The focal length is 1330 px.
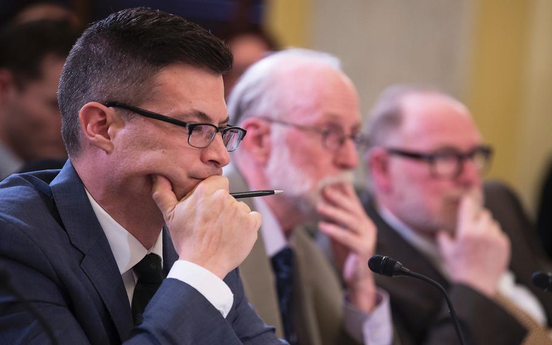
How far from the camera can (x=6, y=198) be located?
2.41 meters

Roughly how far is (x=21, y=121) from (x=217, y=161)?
10.3 ft

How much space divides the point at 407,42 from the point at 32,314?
7.58 metres

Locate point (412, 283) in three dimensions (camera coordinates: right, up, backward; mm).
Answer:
(531, -429, -5160)

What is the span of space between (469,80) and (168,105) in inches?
296

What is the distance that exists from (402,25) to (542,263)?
3207 mm

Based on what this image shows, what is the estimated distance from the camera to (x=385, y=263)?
2.69m

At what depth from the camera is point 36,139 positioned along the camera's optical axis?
224 inches

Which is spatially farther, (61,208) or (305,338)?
(305,338)

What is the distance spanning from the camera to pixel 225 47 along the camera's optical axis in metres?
2.71

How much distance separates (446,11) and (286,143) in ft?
16.9

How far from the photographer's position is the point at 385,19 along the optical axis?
9453 mm

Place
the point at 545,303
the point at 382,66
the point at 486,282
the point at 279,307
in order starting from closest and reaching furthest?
the point at 279,307 → the point at 486,282 → the point at 545,303 → the point at 382,66

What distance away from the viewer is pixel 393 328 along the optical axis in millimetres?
4723

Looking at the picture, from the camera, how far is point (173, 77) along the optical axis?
2.54 meters

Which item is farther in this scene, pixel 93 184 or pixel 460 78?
pixel 460 78

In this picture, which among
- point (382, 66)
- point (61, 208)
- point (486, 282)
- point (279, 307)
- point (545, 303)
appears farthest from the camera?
point (382, 66)

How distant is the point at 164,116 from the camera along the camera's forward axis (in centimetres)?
250

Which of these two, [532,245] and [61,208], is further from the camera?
[532,245]

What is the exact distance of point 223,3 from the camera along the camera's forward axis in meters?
10.0

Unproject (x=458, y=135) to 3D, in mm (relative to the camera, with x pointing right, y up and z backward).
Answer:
(786, 158, -5738)

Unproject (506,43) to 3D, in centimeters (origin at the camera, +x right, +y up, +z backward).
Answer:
(176, 98, -1012)

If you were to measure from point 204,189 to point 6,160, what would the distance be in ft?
10.3
